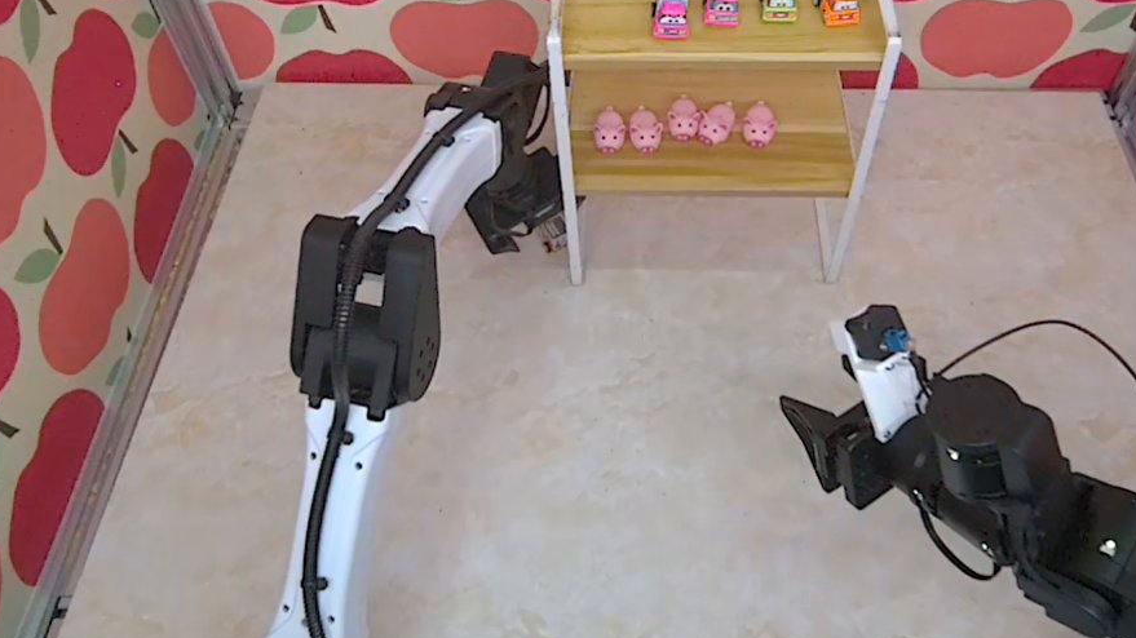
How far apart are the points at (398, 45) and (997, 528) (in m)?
0.91
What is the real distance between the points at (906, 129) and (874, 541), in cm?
53.6
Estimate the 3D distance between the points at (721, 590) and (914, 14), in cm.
71.7
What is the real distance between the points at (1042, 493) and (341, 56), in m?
0.97
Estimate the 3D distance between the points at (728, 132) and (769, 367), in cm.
24.9
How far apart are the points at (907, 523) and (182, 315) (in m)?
0.79
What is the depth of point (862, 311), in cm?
66.5
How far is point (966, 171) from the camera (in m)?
1.16
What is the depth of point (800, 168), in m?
0.94
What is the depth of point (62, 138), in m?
0.91
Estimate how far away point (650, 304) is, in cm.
104.1
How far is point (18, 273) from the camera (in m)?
0.86
